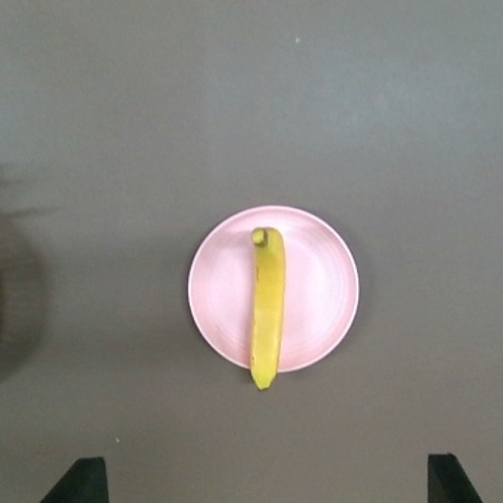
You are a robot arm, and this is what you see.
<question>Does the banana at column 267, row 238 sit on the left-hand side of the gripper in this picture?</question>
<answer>yes</answer>
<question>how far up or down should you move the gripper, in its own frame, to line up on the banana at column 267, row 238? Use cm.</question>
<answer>The up/down offset of the banana at column 267, row 238 from the tool axis, in the gripper's own frame, is 4.3 cm up.</answer>
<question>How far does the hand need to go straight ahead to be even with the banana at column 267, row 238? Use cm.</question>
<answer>The remaining forward travel before the fingers are even with the banana at column 267, row 238 is 42.4 cm.</answer>
